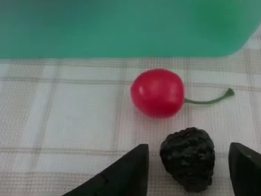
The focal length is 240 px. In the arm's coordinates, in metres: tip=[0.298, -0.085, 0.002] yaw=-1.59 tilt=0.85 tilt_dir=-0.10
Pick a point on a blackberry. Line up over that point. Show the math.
Blackberry: at (187, 158)
Going straight down, the gripper lands at: (184, 156)
Error right in the image ≈ -0.001 m
Error up in the image ≈ -0.005 m
Image right, in the arm's axes = (cos(yaw), sin(yaw)) = (cos(-1.59), sin(-1.59)) = (-0.019, -1.000)
Image up, in the arm's axes = (-sin(yaw), cos(yaw)) = (1.000, -0.019)
Move = error right * image right + error up * image up = -0.001 * (-0.019, -1.000) + (-0.005) * (1.000, -0.019) = (-0.005, 0.001) m
Target = tip + move = (0.298, -0.085) + (-0.005, 0.001) = (0.293, -0.084) m
Distance to move = sqrt((-0.005)^2 + 0.001^2) = 0.005 m
Lined up already (within 0.02 m)? 0.005 < 0.02, so yes
